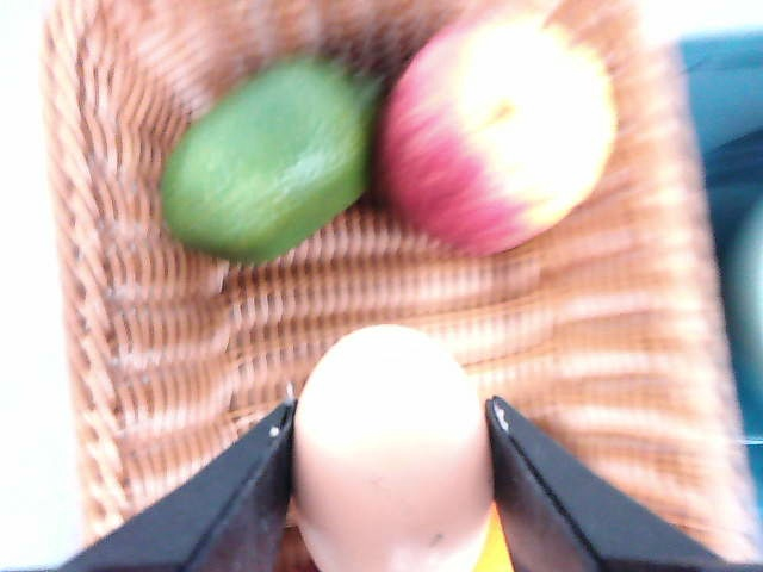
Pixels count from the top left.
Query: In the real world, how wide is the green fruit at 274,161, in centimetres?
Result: Maybe 5.2 centimeters.
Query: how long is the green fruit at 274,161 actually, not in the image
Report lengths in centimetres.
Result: Somewhere around 8.8 centimeters.
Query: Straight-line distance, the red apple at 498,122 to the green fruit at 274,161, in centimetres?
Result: Close to 6.9 centimeters.
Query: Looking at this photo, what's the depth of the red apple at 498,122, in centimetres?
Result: Looks like 16.0 centimeters.
